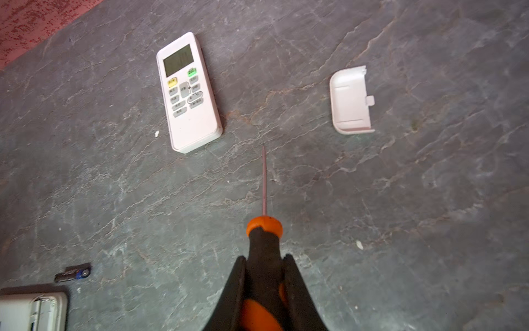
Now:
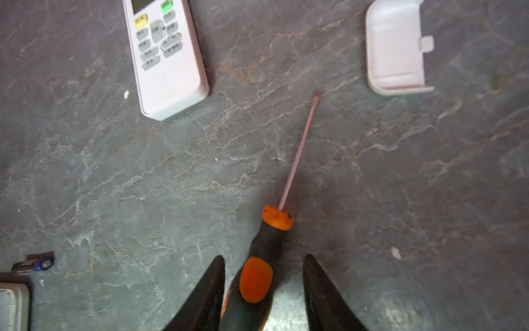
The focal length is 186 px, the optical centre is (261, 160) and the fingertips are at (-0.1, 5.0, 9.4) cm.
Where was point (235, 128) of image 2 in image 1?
[242, 158]
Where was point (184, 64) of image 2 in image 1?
[204, 113]
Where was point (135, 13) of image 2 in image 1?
[168, 76]
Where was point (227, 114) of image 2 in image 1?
[236, 148]
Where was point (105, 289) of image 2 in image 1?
[136, 291]
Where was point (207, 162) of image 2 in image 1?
[221, 184]
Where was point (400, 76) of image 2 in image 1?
[355, 121]
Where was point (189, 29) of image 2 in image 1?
[208, 88]
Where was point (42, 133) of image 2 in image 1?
[84, 164]
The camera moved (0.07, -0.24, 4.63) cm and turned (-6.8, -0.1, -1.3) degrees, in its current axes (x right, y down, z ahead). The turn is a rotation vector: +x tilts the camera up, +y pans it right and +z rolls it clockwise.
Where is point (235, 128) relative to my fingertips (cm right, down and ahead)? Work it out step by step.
Match in image 1: (242, 158)
Lens distortion: small
Without the rotation = (242, 158) rotated by (6.8, 0.1, 1.3) degrees = (242, 135)
Shift in x = 242 − 235 = 7 px, too small to triangulate
Depth by eye ≈ 13.6 cm
Right of the camera = (x − centre x) × depth / focal length = (235 − 261) × 13.6 / 186 = -1.9 cm
Down from the camera = (y − centre y) × depth / focal length = (128 − 160) × 13.6 / 186 = -2.3 cm
From the fingertips = (right, down, depth) − fingertips = (-1.9, -2.3, 13.6) − (-0.1, 5.0, 9.4) = (-1.8, -7.3, 4.2) cm
Is that point where the fingertips would close? no
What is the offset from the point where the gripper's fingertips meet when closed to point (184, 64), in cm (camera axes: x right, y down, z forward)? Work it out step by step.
Match in image 1: (204, 113)
Lens distortion: small
Without the rotation = (204, 113) rotated by (6.8, 0.1, 1.3) degrees = (204, 87)
Shift in y = 87 − 64 = 23 px
Pixels from centre = 87 − 160 = -73 px
Depth = (focal length × move down − pixels from centre × move ahead) / shift = (186 × (-0.24) − (-73) × 4.63) / 23 = (-44.64 − (-337.99)) / 23 = 293.35 / 23 = 12.8 cm
Right of the camera ≈ -5.3 cm
Down from the camera ≈ -6.2 cm
From the fingertips = (right, down, depth) − fingertips = (-5.3, -6.2, 12.8) − (-0.1, 5.0, 9.4) = (-5.2, -11.2, 3.4) cm
Is that point where the fingertips would close? no
